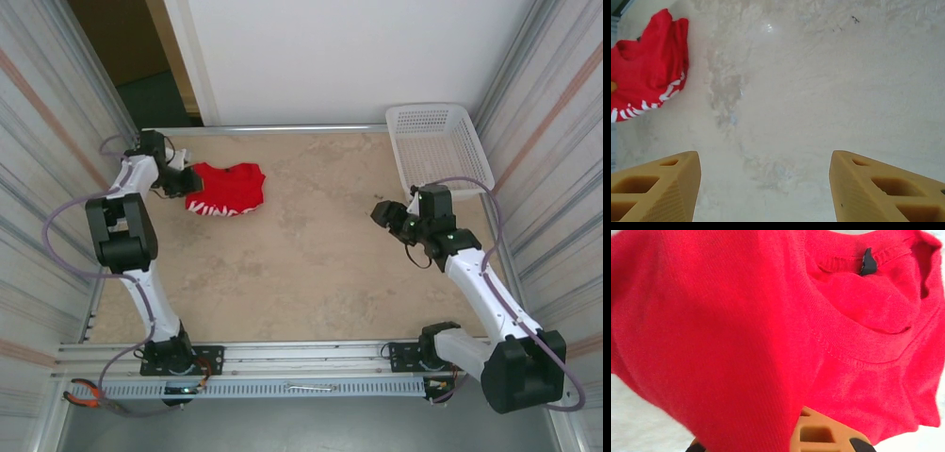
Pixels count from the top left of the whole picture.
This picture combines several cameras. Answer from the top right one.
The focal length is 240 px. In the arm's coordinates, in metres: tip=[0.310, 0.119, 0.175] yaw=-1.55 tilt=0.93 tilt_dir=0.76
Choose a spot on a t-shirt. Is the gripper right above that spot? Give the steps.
T-shirt: at (638, 78)
Going straight down, the gripper lands at: (886, 136)
Offset right in the image ~ -0.412 m
Offset up in the image ~ 0.091 m
Image right, in the arm's axes = (cos(yaw), sin(yaw)) = (cos(-1.55), sin(-1.55)) = (0.021, -1.000)
Image up, in the arm's axes = (-sin(yaw), cos(yaw)) = (1.000, 0.021)
Move = offset right * image right + offset up * image up = -0.412 * (0.021, -1.000) + 0.091 * (1.000, 0.021) = (0.082, 0.414) m
Target = tip + move = (0.310, 0.119) + (0.082, 0.414) = (0.392, 0.533) m
Distance to move = sqrt(0.082**2 + 0.414**2) = 0.422 m
Lined up (within 0.02 m)? 0.422 >= 0.02, so no
